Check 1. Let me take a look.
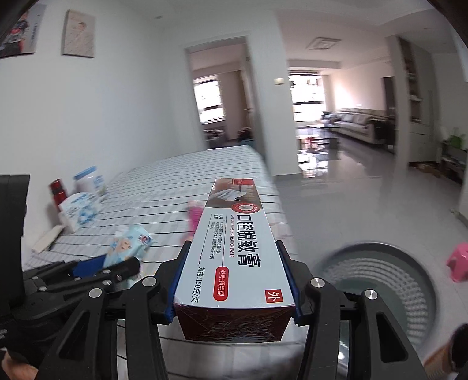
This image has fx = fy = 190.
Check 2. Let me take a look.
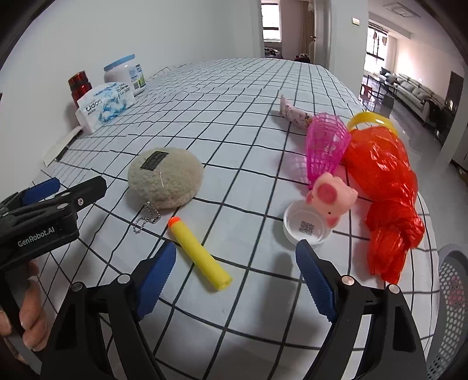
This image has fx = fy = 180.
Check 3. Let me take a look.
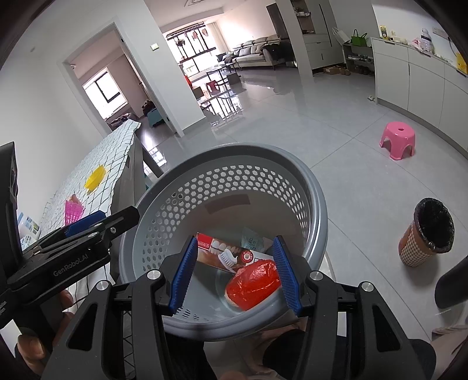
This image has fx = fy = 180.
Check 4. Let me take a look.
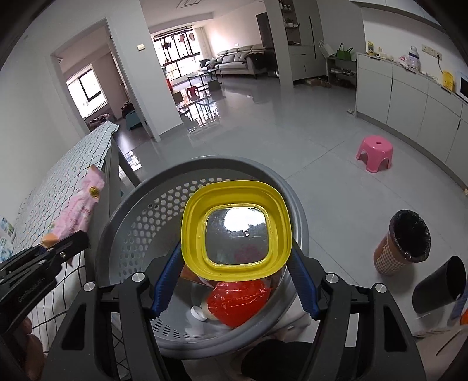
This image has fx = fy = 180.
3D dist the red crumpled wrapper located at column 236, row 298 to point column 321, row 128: 1.85 m
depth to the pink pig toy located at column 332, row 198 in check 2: 0.11 m
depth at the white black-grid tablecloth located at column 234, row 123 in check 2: 0.25 m
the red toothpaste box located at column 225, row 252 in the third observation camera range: 0.32 m
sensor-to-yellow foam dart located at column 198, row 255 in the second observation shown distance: 0.12 m
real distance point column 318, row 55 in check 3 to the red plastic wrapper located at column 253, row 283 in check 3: 3.65 m
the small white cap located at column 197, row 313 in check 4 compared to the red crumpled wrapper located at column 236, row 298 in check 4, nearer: the red crumpled wrapper
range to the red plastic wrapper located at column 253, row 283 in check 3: 0.22 m
